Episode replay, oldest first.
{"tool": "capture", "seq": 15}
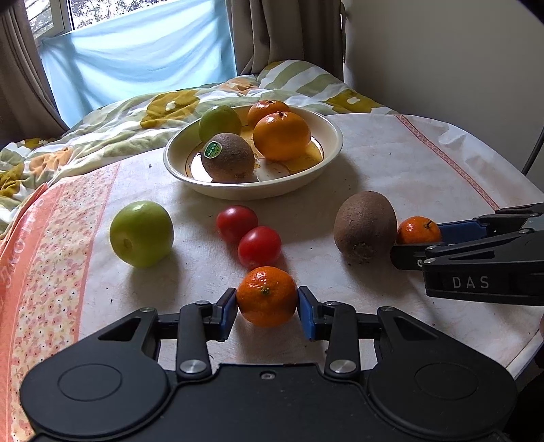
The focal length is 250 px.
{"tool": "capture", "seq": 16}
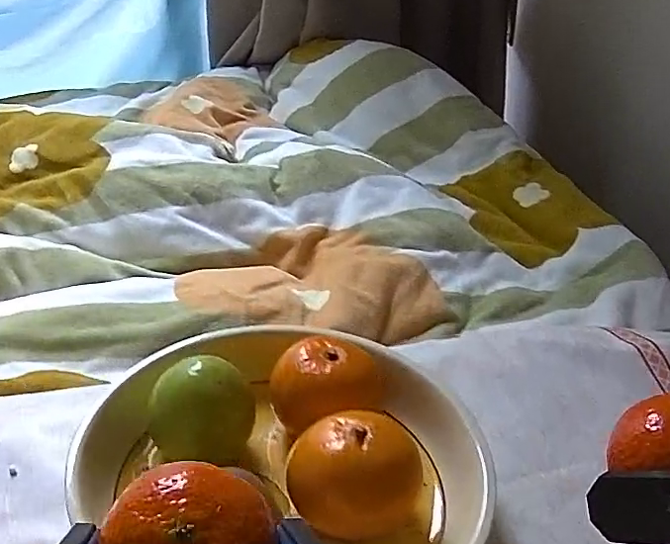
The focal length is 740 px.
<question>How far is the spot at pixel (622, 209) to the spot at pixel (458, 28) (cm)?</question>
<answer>51.3</answer>
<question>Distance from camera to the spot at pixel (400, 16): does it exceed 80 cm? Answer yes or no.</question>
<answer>Yes.</answer>
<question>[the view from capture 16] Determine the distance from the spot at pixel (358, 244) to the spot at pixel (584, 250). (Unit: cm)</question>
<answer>27.5</answer>
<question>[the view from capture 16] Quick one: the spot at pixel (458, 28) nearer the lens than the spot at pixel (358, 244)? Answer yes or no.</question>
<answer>No.</answer>
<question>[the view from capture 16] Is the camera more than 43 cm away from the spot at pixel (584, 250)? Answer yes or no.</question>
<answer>Yes.</answer>
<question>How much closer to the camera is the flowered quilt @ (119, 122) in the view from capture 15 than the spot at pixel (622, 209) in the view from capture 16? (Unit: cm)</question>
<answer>37.7</answer>
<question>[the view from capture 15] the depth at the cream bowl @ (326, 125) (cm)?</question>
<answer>28.3</answer>
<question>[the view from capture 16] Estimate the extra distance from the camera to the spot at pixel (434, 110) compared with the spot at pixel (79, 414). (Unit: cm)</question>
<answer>74.6</answer>
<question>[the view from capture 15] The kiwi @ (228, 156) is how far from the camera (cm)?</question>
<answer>22.4</answer>
